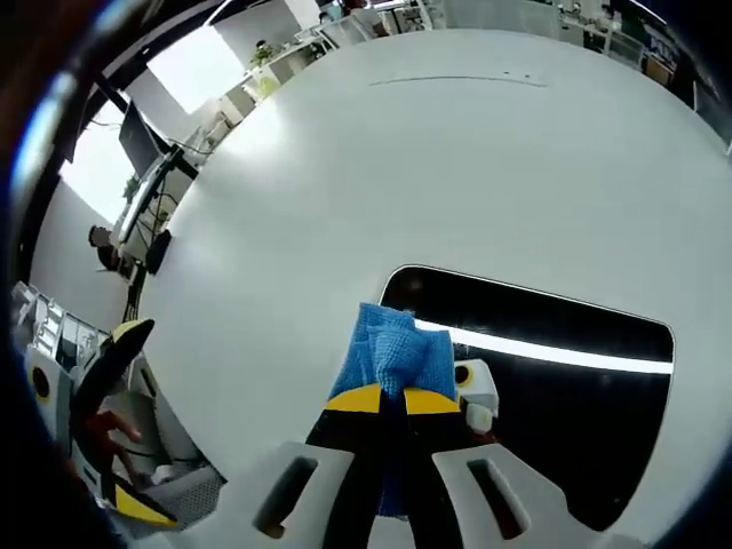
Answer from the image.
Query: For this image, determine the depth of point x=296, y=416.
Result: I'd say 0.146 m.
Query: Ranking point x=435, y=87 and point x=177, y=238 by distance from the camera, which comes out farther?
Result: Point x=177, y=238 is more distant.
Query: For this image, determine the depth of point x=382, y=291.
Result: Maybe 0.164 m.
